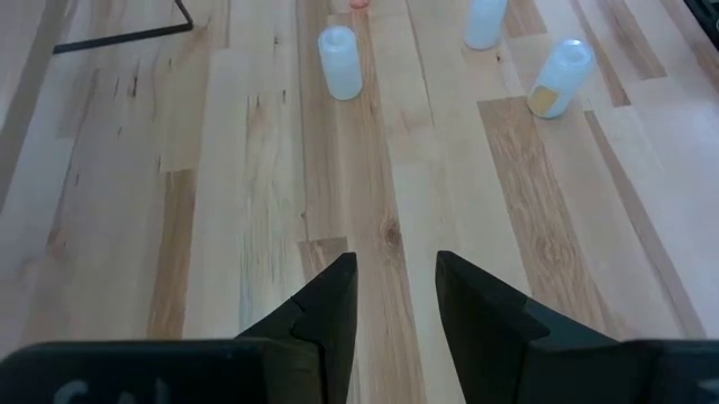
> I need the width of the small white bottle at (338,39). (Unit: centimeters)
Roughly 3.3 centimeters.
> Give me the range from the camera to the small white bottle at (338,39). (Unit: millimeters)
I'd say 303 millimeters.
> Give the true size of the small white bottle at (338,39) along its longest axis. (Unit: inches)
2.5 inches, roughly.
